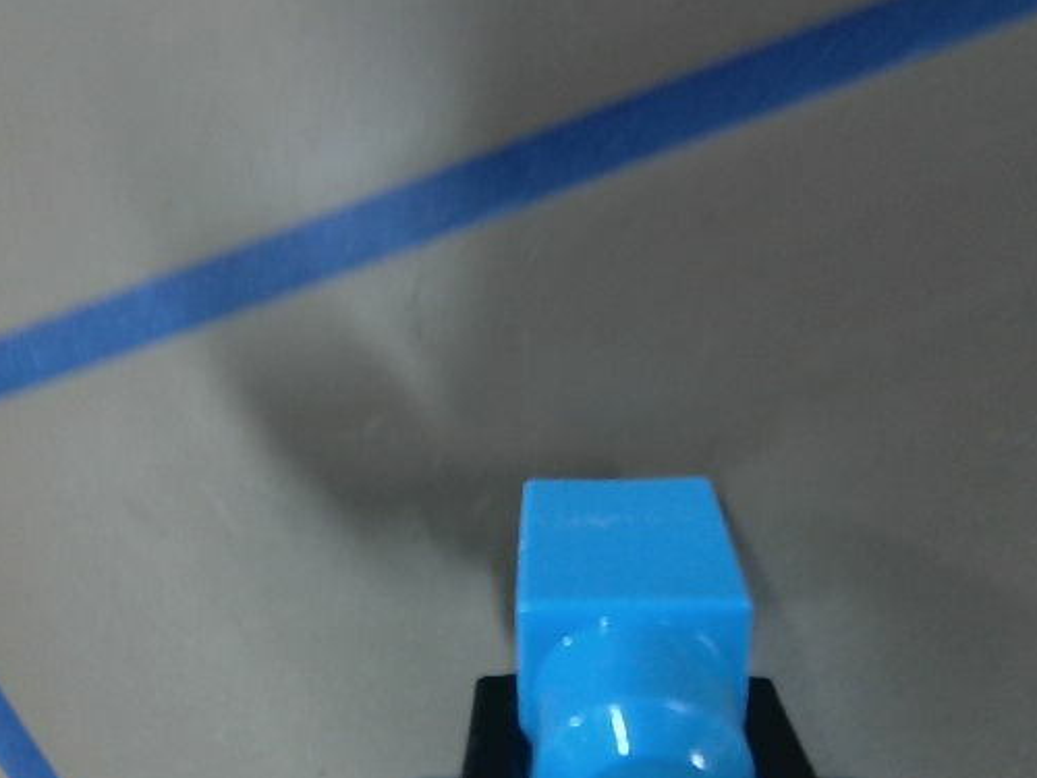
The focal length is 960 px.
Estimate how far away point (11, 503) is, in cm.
16.6
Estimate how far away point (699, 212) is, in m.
0.149
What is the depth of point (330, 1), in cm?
13.8
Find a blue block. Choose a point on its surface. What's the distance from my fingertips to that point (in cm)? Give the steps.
Where the fingertips would meet: at (633, 726), depth ≈ 16.0 cm
Blue block: at (633, 606), depth ≈ 12.6 cm
Ahead = object depth − fingertip depth = 12.6 − 16.0 = -3.4 cm
Right of the fingertips ≈ -0.3 cm
Down from the fingertips ≈ -2.8 cm
Straight-line distance = √(ahead² + right² + down²) = √((-3.4)² + (-0.3)² + (-2.8)²) = 4.4 cm
